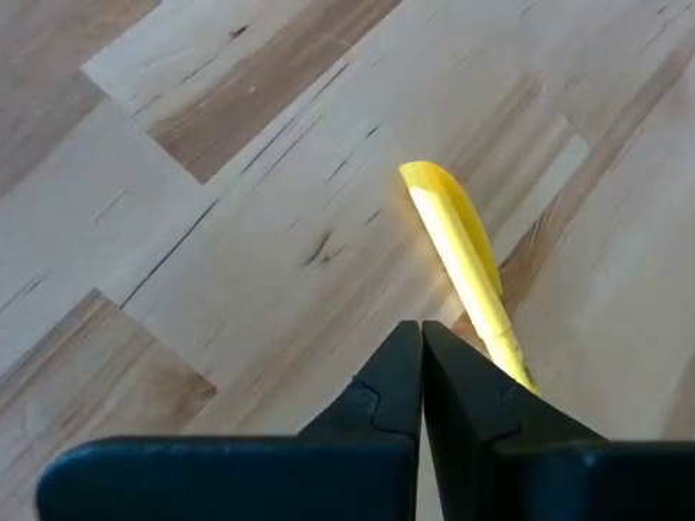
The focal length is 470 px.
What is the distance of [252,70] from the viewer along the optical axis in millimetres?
142

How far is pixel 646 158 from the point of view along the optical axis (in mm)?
182

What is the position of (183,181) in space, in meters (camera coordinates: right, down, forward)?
(-0.046, -0.022, 0.136)

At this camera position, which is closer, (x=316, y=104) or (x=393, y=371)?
(x=393, y=371)

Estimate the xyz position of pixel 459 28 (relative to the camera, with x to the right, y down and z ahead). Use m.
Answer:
(0.040, -0.082, 0.162)

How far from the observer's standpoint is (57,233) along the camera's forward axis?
127 millimetres

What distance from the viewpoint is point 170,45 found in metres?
0.136

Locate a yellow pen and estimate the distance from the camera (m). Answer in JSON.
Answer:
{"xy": [455, 246], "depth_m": 0.147}

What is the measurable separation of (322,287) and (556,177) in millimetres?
98

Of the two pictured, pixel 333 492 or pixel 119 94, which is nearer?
pixel 333 492

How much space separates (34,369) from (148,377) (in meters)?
0.027

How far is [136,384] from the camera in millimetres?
131

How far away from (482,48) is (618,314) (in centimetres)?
11.4

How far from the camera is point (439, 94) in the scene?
0.521 ft

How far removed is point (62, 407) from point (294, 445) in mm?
117

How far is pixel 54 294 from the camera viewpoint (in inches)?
4.97

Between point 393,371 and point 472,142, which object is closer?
point 393,371

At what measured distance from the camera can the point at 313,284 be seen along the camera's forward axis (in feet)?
0.475
